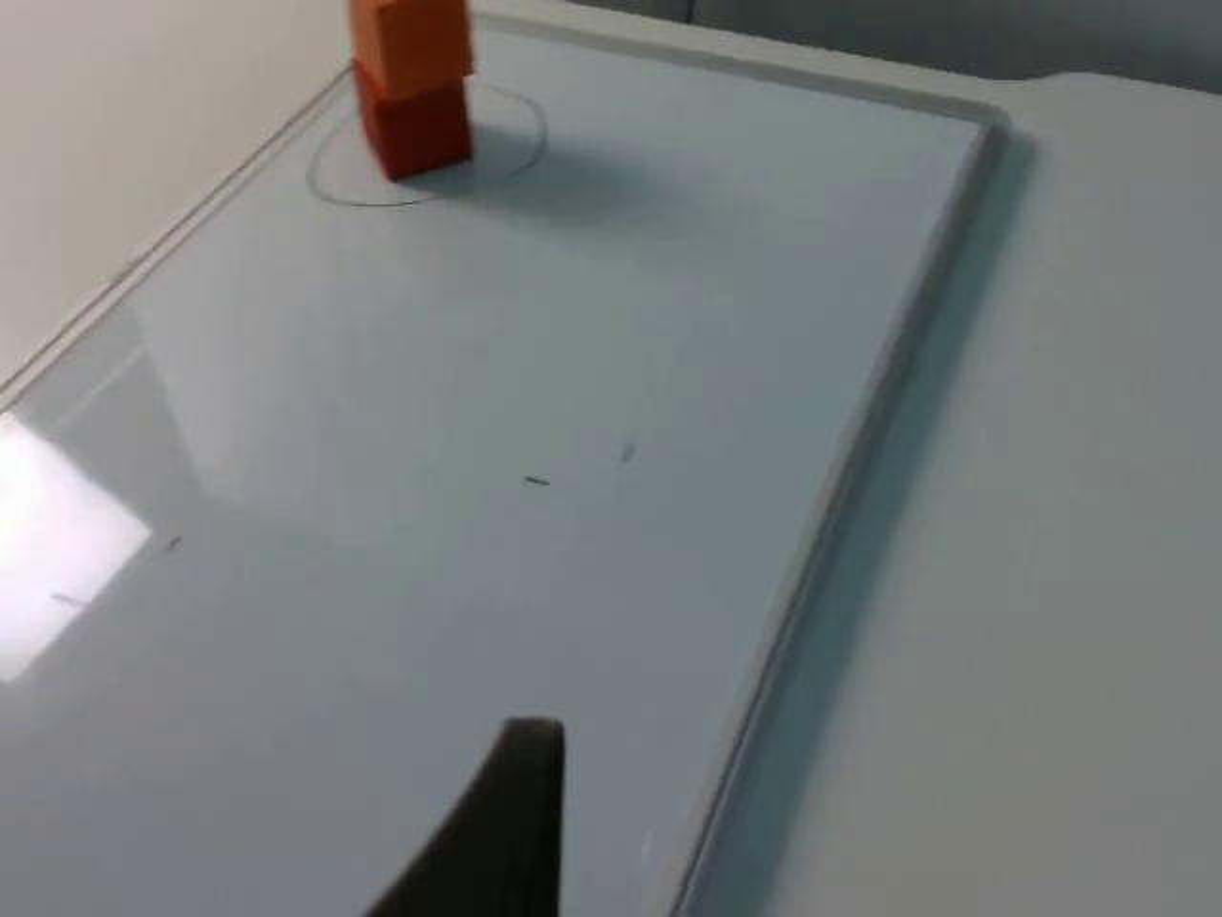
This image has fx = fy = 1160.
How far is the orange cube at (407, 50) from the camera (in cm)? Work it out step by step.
Physical size ≈ 6.0 cm
Edges: (354, 50), (470, 50)
Apparent size = 470 - 354 = 116 px
Depth = focal length × physical size / apparent size = 1160 × 6.0 / 116 = 60.0 cm
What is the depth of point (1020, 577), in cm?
46.0
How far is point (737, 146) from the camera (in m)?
0.66
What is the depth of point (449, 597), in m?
0.46
